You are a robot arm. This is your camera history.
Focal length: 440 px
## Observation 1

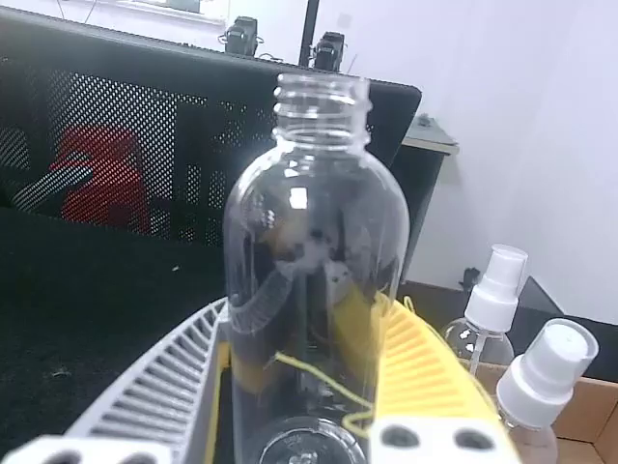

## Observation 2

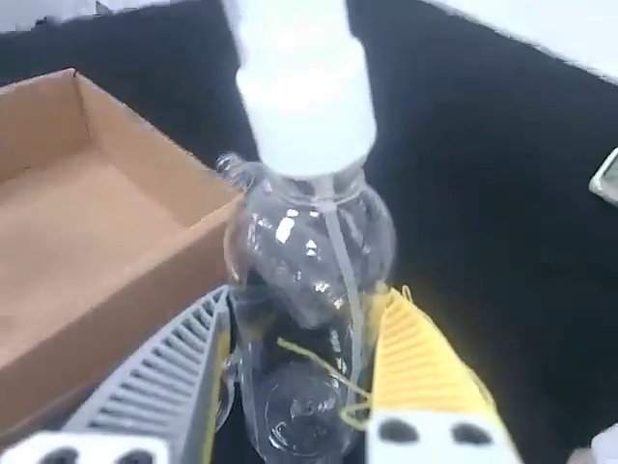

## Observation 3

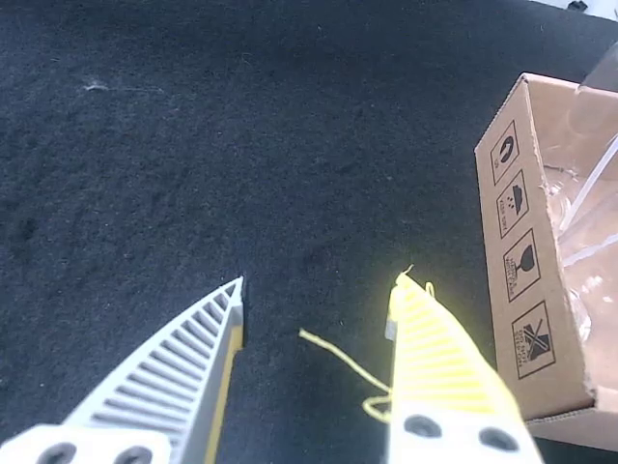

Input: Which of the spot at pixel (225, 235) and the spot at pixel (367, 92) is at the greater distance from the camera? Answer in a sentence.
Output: Of the spot at pixel (225, 235) and the spot at pixel (367, 92), the more remote from the camera is the spot at pixel (367, 92).
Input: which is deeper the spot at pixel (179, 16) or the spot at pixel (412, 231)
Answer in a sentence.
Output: Of the two, the spot at pixel (179, 16) and the spot at pixel (412, 231), the farther is the spot at pixel (179, 16).
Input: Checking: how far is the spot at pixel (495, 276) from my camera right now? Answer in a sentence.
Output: The spot at pixel (495, 276) sits 19.5 centimeters from the camera.
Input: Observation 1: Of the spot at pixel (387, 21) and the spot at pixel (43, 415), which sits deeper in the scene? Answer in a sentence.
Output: For the spot at pixel (387, 21) versus the spot at pixel (43, 415), the deeper object is the spot at pixel (387, 21).
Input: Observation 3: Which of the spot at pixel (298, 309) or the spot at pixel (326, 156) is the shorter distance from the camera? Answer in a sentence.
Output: When the spot at pixel (298, 309) and the spot at pixel (326, 156) are compared by distance to the camera, the closer is the spot at pixel (298, 309).
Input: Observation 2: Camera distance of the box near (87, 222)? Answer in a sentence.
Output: The estimated depth of the box near (87, 222) from the camera is 25.2 centimeters.
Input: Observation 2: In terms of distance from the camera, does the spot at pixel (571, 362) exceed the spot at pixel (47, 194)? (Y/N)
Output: N
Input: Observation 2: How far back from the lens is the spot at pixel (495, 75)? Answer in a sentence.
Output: The distance from the camera to the spot at pixel (495, 75) is 48.4 centimeters.
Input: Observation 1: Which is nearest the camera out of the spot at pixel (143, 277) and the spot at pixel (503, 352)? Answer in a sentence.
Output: Of the spot at pixel (143, 277) and the spot at pixel (503, 352), the lower depth value goes to the spot at pixel (503, 352).
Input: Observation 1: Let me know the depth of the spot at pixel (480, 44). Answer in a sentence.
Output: The distance from the camera to the spot at pixel (480, 44) is 143.8 centimeters.
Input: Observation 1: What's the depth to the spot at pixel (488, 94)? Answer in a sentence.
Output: The depth of the spot at pixel (488, 94) is 147.9 centimeters.
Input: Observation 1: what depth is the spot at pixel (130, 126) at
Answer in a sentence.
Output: The distance between the camera and the spot at pixel (130, 126) comes out to 40.2 centimeters.
